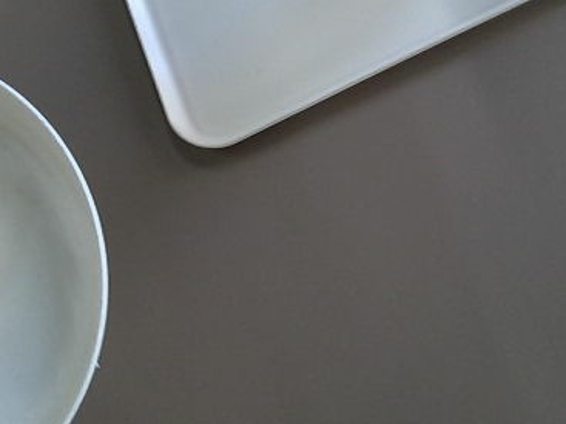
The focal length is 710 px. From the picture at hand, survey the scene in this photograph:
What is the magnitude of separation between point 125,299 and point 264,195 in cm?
11.4

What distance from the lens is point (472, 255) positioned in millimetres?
410

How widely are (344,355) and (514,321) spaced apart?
0.09 meters

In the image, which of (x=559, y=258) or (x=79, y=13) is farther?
(x=79, y=13)

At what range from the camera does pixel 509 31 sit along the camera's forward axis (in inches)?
16.75

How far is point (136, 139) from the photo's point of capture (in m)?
0.47

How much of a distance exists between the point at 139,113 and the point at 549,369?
29.4cm

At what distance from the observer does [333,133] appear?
441mm

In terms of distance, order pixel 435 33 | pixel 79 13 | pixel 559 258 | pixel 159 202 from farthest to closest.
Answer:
1. pixel 79 13
2. pixel 159 202
3. pixel 435 33
4. pixel 559 258

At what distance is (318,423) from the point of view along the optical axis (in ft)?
1.36

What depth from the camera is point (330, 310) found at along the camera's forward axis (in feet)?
1.39

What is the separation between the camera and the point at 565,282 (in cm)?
39.6

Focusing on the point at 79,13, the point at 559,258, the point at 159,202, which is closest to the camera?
the point at 559,258

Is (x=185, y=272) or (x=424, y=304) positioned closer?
(x=424, y=304)

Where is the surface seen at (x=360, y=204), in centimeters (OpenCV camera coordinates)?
(4.5, -0.4, 43.0)

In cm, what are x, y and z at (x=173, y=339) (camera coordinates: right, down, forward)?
(-6.9, 8.1, 44.5)

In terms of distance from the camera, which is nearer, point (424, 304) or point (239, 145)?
point (424, 304)

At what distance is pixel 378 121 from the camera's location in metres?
0.43

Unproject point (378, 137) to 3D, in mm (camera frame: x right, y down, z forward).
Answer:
(56, -43, 434)

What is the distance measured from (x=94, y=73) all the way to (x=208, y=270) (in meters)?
0.16

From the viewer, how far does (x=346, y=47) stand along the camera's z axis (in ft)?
1.47

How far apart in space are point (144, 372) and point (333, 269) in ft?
0.45

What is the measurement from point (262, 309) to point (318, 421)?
0.244 ft
